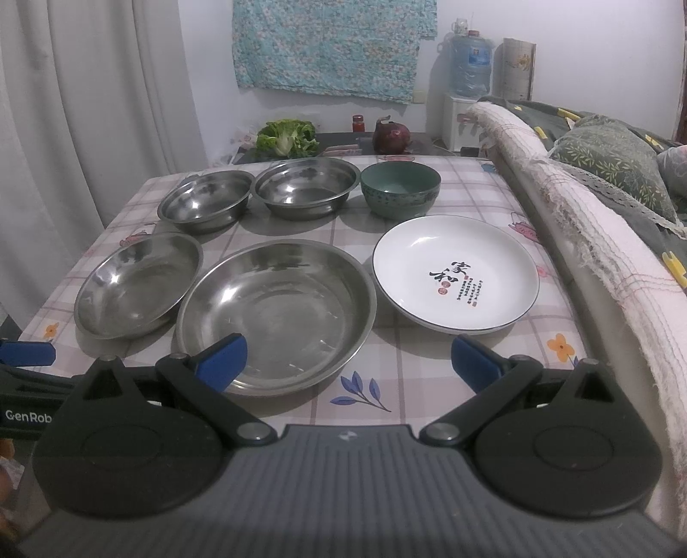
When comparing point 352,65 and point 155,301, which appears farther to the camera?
point 352,65

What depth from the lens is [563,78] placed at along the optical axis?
1.578m

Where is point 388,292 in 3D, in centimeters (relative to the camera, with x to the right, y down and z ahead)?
(3.9, 2.9, 30.5)

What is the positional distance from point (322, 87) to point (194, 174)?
64.12 inches

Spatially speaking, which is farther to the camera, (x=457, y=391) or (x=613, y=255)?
(x=613, y=255)

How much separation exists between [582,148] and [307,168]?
51.7cm

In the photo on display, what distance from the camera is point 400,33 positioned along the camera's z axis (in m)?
1.670

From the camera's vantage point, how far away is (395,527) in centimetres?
3.3

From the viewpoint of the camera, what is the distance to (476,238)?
38.4 centimetres

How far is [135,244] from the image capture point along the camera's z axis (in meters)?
0.390

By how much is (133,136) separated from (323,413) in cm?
181.2

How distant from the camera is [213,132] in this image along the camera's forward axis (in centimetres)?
179.1

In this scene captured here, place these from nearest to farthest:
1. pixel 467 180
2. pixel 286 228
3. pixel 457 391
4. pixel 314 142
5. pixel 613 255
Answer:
1. pixel 457 391
2. pixel 613 255
3. pixel 286 228
4. pixel 467 180
5. pixel 314 142

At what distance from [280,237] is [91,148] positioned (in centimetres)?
138.1

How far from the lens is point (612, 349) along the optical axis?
9.66 inches

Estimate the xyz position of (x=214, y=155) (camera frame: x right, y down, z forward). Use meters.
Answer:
(-0.850, -0.673, 1.839)

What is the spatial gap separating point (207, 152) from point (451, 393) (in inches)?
76.47

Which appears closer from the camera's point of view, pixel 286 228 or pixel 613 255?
pixel 613 255

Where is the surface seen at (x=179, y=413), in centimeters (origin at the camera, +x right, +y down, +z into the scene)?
(-3.6, 3.3, 5.6)

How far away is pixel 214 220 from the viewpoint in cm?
44.0

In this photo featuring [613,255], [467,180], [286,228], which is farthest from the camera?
[467,180]

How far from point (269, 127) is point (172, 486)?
87.8 cm

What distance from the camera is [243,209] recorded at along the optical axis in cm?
47.4
